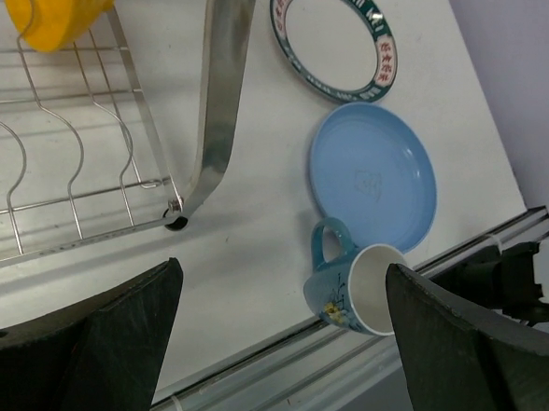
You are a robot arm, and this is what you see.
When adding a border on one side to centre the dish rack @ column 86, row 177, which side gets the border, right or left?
Left.
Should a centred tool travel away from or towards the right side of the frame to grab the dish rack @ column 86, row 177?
Away from.
